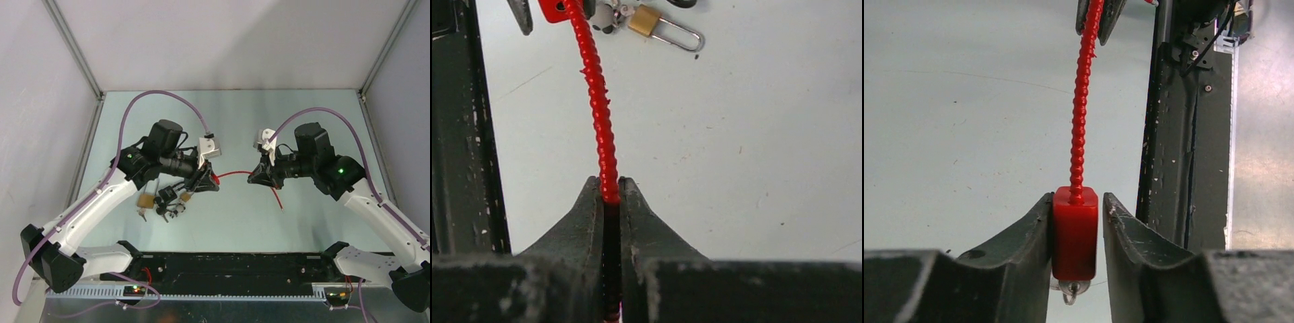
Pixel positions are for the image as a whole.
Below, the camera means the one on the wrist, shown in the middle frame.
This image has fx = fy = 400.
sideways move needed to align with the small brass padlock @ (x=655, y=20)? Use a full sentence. Measured sideways from the fingers, the position of the small brass padlock @ (x=655, y=20) is 4.3 centimetres to the right.
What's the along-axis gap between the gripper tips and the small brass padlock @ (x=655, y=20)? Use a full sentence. The forward offset of the small brass padlock @ (x=655, y=20) from the gripper's fingertips along the gripper's axis is 28.4 centimetres.
